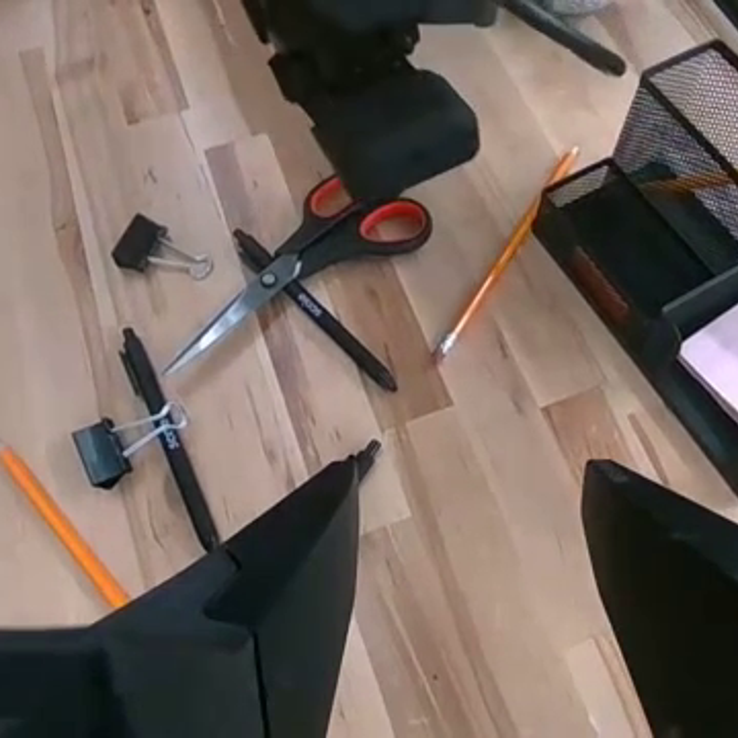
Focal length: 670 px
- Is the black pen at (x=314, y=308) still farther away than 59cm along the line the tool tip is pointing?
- No.
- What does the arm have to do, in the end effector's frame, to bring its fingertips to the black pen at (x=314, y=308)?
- 7cm left, 4cm down, 28cm forward.
